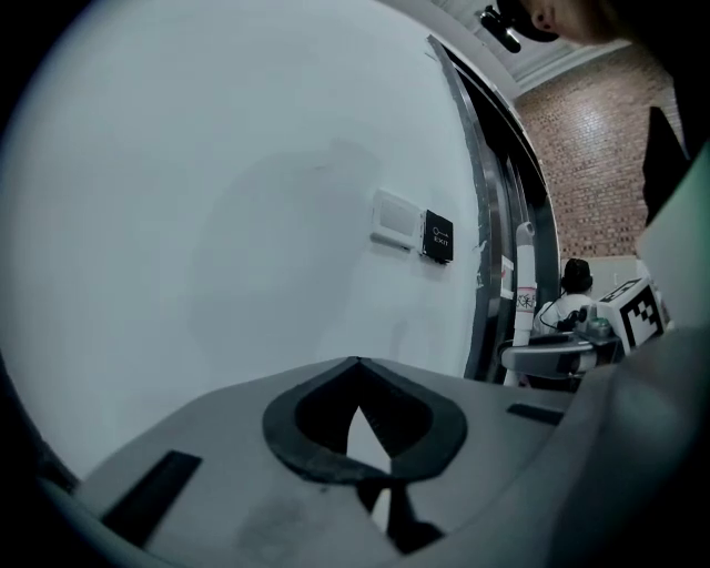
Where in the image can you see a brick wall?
(588, 156)

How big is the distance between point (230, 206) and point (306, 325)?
181 millimetres

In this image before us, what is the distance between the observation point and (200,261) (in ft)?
0.511

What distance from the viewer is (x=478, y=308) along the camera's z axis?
1.128 ft

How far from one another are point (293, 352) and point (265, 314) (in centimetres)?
6.0

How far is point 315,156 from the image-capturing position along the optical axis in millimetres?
212

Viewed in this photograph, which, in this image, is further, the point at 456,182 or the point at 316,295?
the point at 456,182

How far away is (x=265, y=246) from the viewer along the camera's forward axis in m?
0.189

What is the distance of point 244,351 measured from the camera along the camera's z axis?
17.6cm

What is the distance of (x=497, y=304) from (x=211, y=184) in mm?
592

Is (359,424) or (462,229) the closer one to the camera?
(359,424)

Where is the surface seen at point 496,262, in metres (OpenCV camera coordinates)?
(0.346, -0.051, 0.341)

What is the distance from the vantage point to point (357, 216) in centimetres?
23.9

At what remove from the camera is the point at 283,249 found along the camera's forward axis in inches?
7.80

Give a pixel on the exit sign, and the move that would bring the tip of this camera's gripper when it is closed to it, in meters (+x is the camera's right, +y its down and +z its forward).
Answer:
[438, 236], offset (0.150, -0.142, 0.186)

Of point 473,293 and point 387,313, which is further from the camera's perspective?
point 473,293

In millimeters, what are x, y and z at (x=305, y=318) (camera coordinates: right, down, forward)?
(-65, 47, 208)

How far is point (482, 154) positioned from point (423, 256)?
1.400 feet

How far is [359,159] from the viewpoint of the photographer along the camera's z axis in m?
0.241
